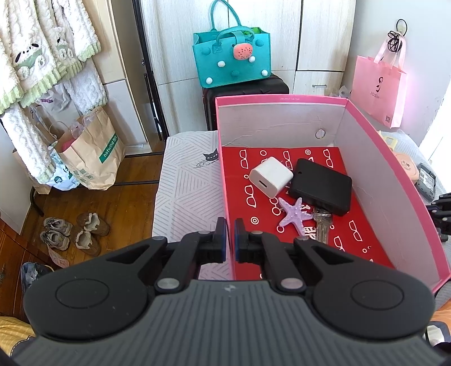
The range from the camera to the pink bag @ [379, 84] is 703 millimetres.
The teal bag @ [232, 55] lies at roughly 685 millimetres from the camera.
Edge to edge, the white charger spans 41 millimetres.
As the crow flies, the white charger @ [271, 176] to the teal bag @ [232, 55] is 618 millimetres.
